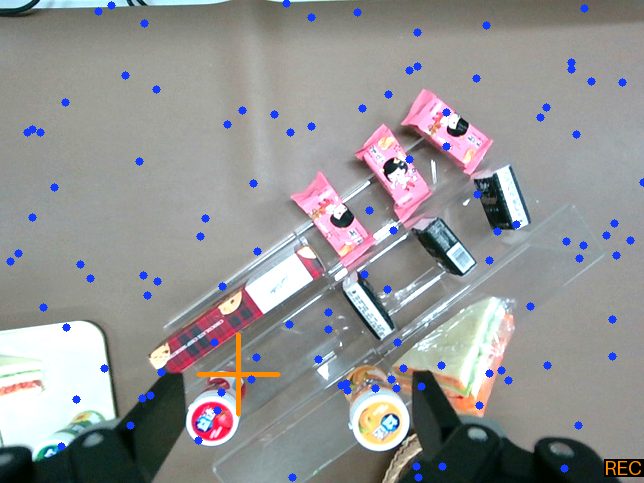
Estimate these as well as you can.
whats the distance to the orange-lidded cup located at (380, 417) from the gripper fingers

About 242 mm

